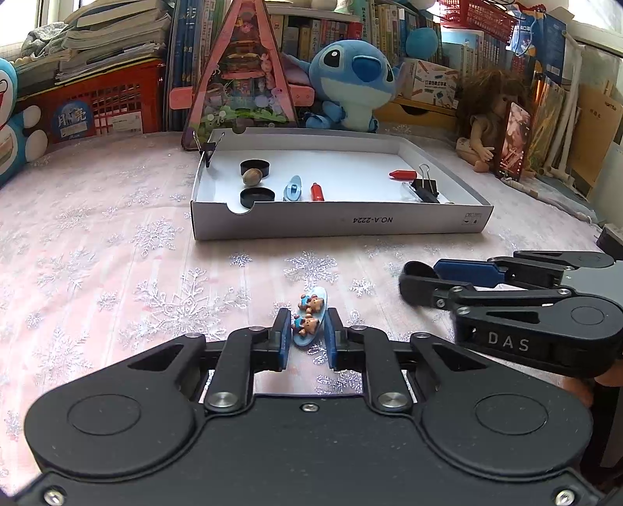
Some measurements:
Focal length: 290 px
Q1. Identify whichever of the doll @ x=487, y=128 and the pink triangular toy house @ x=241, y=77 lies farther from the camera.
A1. the doll

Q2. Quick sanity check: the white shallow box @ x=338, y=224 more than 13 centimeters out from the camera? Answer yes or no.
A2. yes

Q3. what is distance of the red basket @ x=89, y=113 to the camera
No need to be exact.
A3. ~38 centimeters

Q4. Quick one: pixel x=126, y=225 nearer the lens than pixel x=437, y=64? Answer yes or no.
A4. yes

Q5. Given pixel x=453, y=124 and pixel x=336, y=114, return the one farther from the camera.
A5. pixel x=453, y=124

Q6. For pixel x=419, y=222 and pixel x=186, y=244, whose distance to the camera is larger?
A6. pixel x=419, y=222

